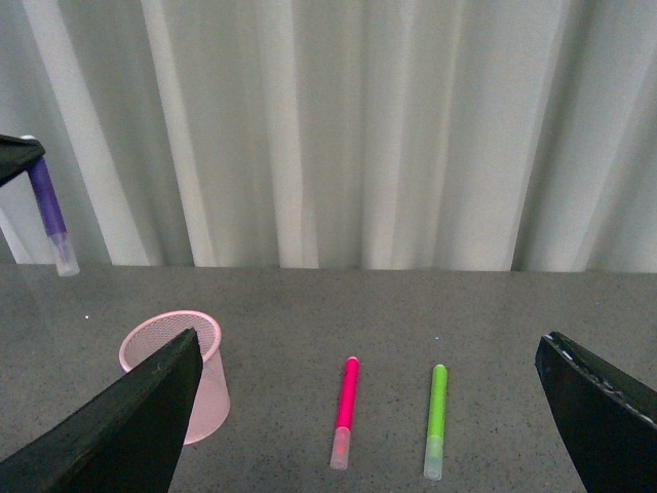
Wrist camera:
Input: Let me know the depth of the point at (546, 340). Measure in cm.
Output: approx. 9.7 cm
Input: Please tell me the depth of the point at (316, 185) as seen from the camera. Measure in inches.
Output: approx. 24.0 in
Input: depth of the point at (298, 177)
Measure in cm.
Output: approx. 58.4 cm
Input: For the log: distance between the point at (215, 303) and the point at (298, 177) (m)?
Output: approx. 0.216 m
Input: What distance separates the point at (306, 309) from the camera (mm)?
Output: approx. 570 mm
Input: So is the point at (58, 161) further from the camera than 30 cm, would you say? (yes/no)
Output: yes
